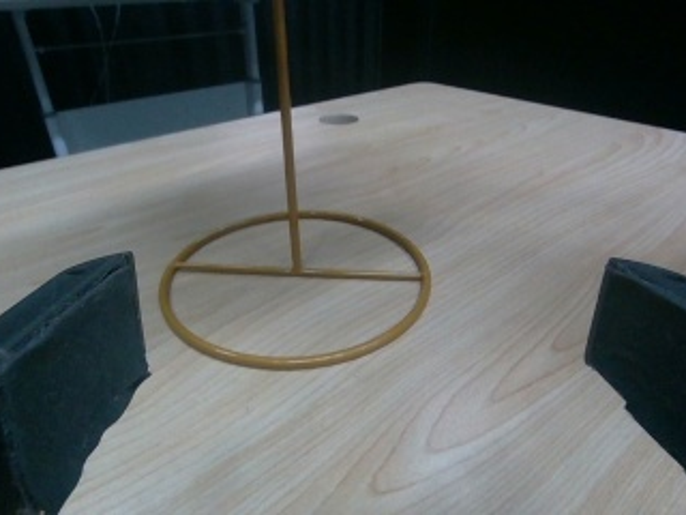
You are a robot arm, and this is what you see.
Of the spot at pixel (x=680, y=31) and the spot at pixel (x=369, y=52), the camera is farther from the spot at pixel (x=369, y=52).
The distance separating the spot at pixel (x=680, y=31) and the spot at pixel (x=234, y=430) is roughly 128.1 centimetres.
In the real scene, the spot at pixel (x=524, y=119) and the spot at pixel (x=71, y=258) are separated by 51.8 centimetres, point to point.
